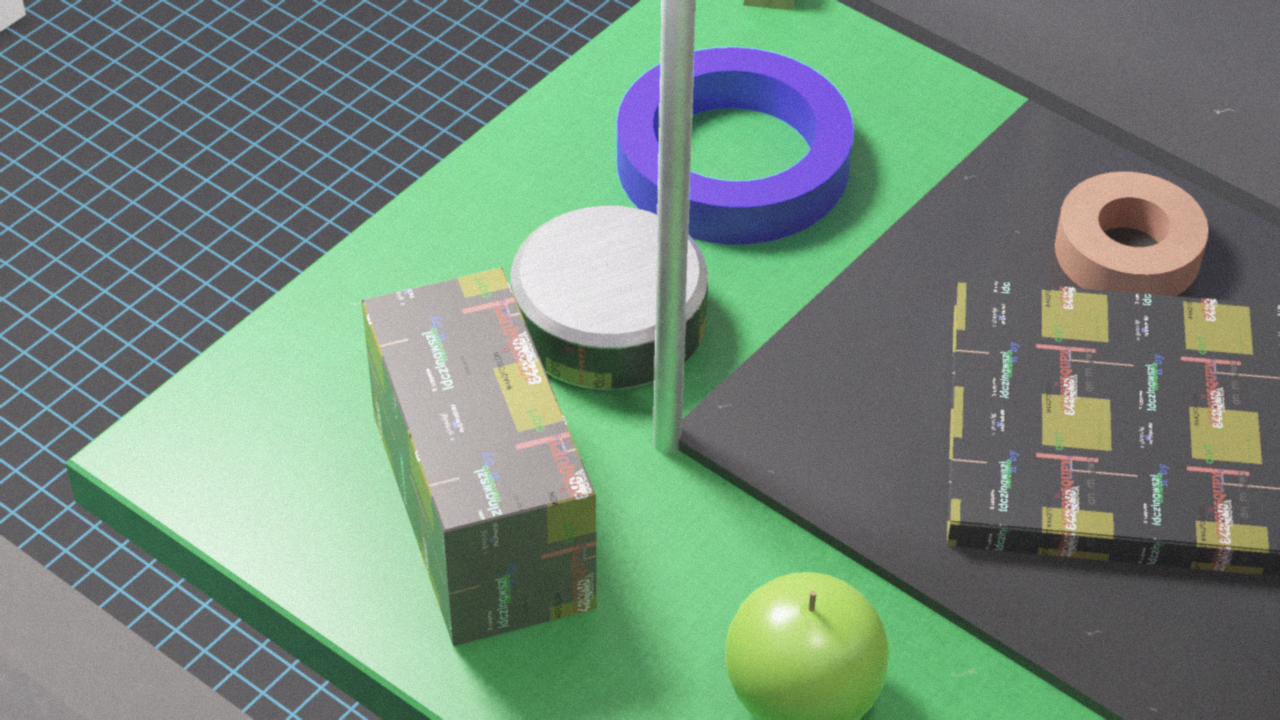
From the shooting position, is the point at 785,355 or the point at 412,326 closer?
the point at 412,326

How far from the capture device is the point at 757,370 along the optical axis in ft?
3.423

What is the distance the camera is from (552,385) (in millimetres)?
1046

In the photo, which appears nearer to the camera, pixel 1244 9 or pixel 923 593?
pixel 1244 9

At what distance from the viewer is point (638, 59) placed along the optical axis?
1190 millimetres

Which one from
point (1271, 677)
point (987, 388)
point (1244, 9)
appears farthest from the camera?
point (987, 388)

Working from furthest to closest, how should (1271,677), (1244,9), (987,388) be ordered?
(987,388)
(1271,677)
(1244,9)

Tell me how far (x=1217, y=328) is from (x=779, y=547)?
21.7 cm

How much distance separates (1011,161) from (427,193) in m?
0.272

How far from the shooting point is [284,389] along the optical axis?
3.421ft

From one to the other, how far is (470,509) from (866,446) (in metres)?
0.193

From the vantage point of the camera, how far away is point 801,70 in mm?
1149

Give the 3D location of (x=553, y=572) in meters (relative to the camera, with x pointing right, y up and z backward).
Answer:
(-0.033, -0.082, -0.938)

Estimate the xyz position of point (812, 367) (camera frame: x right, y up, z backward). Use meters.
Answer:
(0.074, -0.003, -1.045)

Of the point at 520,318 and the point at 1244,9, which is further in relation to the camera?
the point at 520,318

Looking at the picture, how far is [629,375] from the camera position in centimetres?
103.3

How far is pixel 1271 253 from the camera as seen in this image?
1094 millimetres

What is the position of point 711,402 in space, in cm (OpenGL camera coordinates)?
(3.0, -1.8, -103.1)

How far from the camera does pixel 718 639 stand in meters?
0.956

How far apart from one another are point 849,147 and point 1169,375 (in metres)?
0.187

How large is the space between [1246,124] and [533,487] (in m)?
0.305

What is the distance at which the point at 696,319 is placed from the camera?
3.408ft

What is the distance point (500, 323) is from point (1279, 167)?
1.133ft
